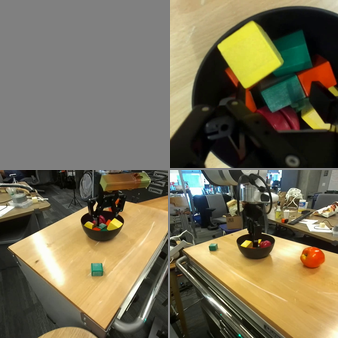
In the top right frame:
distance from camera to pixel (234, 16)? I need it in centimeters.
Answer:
18.4 centimeters
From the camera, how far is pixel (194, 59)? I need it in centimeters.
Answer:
20.0 centimeters
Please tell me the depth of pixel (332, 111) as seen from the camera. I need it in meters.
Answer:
0.130 meters
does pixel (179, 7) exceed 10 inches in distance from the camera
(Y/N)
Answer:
N
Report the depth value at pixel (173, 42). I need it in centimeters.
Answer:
19.3 centimeters
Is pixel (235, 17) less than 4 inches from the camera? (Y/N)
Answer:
N
